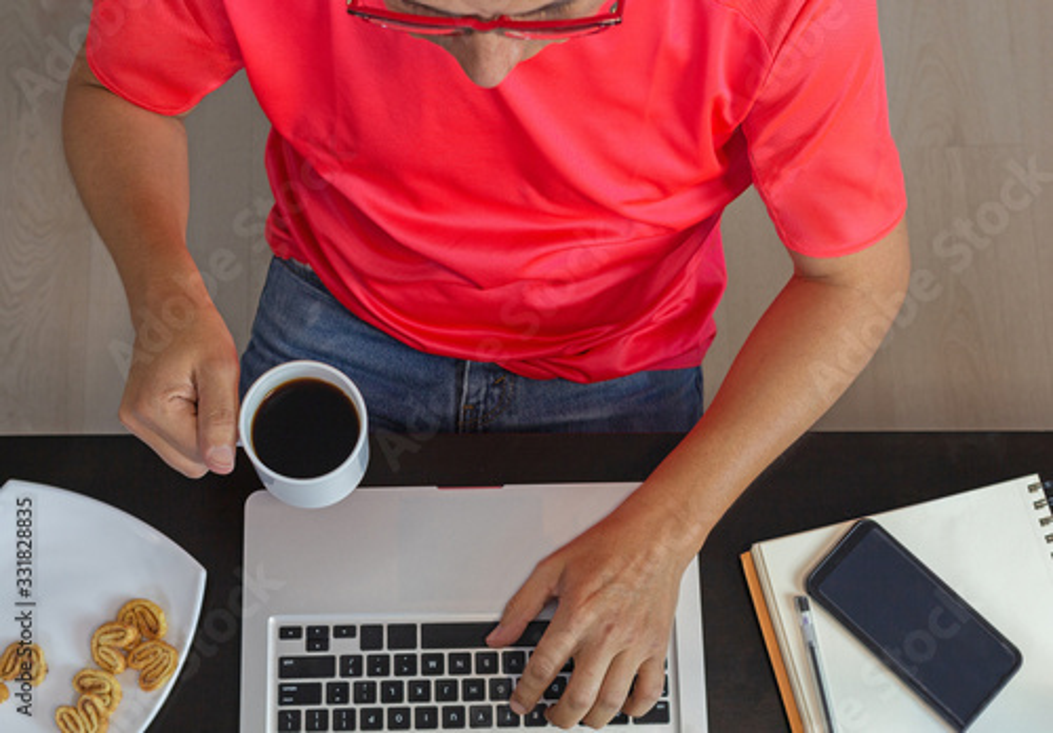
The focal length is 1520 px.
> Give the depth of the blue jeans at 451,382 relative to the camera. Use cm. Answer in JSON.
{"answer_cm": 127.8}
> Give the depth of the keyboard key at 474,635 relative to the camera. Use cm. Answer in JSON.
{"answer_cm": 106.5}
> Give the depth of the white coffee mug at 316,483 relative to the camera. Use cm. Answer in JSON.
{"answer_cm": 100.9}
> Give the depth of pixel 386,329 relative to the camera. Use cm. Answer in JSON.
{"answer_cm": 126.9}
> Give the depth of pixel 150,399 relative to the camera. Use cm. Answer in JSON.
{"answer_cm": 106.2}
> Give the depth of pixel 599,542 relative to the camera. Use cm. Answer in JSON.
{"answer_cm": 108.9}
